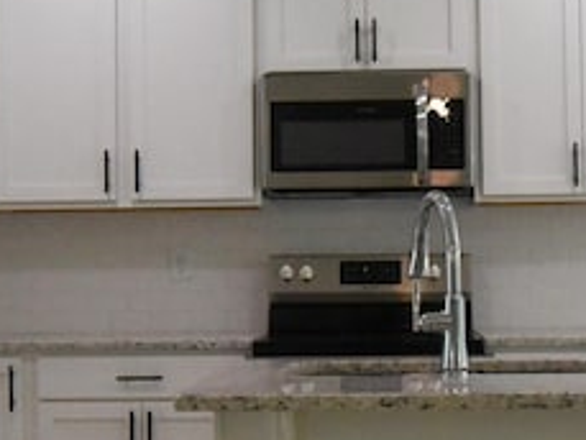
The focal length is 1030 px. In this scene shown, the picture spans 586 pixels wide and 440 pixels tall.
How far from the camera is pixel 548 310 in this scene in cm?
397

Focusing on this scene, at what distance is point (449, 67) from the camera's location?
3695 mm

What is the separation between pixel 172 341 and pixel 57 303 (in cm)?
78

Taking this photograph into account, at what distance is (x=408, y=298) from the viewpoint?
3.86 m

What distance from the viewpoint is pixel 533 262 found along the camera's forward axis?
399 cm

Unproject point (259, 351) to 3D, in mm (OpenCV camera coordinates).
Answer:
(-112, 455, 3548)

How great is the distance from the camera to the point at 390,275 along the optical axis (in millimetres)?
3870

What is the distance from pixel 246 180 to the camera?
3.75m

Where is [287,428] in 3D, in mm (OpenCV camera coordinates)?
(-9, 398, 1955)

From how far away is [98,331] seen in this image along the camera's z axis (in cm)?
407

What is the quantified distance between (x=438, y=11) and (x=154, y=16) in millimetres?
1031

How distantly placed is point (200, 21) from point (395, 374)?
1.99 m

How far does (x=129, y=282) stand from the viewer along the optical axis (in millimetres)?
4106

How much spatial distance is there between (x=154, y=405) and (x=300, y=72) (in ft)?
4.17

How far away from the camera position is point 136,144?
380 centimetres

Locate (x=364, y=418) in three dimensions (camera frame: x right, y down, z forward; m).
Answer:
(0.14, 0.38, 1.97)

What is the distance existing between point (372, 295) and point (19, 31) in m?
1.62

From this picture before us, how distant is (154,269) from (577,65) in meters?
1.78
